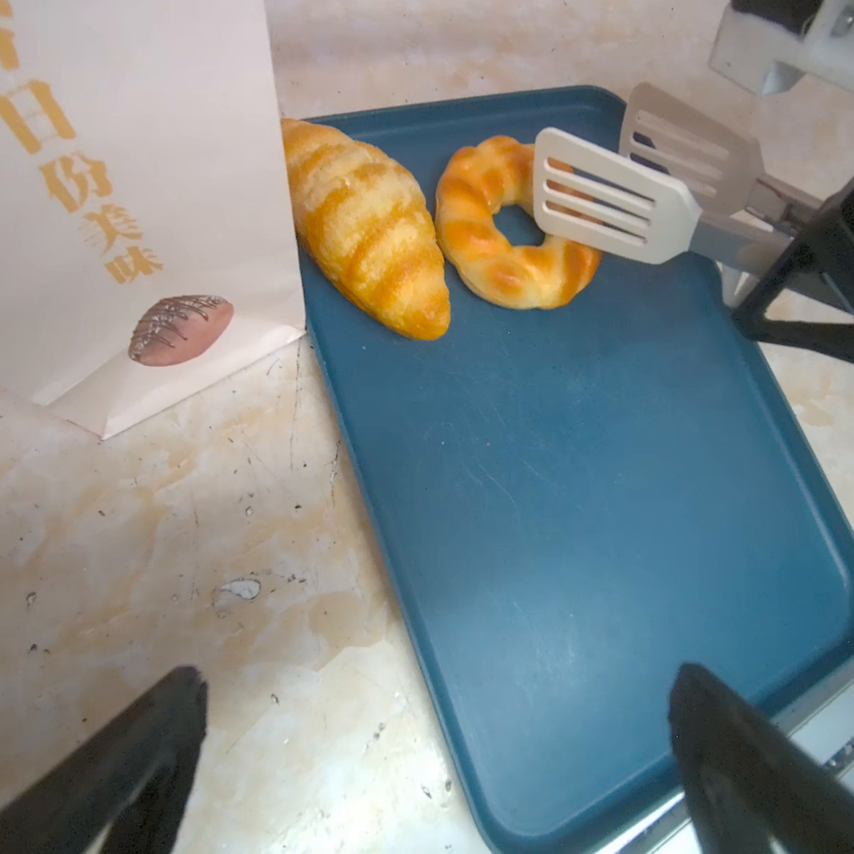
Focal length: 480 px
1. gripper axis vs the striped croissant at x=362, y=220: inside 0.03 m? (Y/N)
N
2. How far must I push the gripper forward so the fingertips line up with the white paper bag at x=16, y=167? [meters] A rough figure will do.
0.06 m forward.
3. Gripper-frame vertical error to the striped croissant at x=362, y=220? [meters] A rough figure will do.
0.06 m up.
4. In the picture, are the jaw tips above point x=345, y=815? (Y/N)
Y.
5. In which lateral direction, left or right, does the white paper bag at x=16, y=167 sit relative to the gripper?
Left!
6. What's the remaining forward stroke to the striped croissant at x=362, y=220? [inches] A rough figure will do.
7 in forward.
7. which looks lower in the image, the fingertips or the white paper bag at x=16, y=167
The fingertips.
